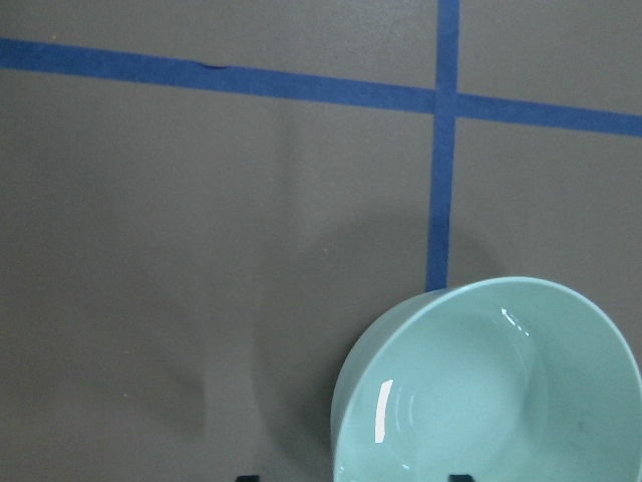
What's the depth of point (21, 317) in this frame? Around 16.2 cm
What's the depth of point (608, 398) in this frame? Around 18.0 cm
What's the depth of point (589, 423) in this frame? Around 18.8 cm
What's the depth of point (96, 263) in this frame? Around 16.6 cm
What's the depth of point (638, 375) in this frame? Around 16.8 cm
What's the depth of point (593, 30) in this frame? Around 20.7 cm
